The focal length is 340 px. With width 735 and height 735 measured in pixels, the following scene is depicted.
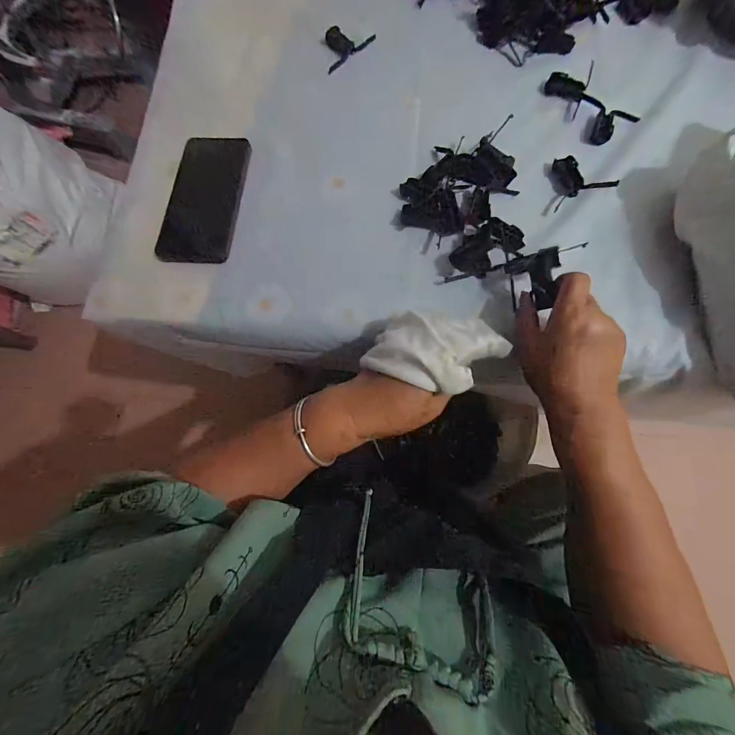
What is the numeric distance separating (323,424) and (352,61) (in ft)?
1.57

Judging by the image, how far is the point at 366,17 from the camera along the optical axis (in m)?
0.47

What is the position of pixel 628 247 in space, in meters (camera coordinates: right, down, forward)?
(0.277, -0.128, 0.359)

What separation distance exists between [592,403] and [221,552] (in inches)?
11.24

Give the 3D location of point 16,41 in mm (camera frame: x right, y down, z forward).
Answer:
(-901, -840, 879)

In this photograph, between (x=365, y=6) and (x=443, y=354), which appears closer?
(x=443, y=354)

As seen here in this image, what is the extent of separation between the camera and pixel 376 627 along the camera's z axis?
0.21 m

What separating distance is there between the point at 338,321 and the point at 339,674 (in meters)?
0.27

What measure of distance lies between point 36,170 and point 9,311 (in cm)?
39.9

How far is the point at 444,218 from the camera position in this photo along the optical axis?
37.3cm

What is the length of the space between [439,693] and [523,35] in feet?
2.26

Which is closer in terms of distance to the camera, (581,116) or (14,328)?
(581,116)

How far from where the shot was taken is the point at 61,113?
3.253 ft

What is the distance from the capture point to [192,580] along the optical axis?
0.18m

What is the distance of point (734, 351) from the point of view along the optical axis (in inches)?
12.26

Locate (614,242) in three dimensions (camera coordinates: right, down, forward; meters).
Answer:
(0.266, -0.136, 0.363)

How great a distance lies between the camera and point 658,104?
16.13 inches

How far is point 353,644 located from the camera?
7.61 inches

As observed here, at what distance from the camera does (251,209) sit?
0.38 meters

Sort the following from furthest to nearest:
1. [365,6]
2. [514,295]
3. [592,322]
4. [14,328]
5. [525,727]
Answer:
[14,328] → [365,6] → [514,295] → [592,322] → [525,727]

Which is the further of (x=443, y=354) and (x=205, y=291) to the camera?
(x=205, y=291)

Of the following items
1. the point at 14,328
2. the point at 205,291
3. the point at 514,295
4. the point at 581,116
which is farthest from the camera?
the point at 14,328

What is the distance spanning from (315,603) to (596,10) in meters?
0.75
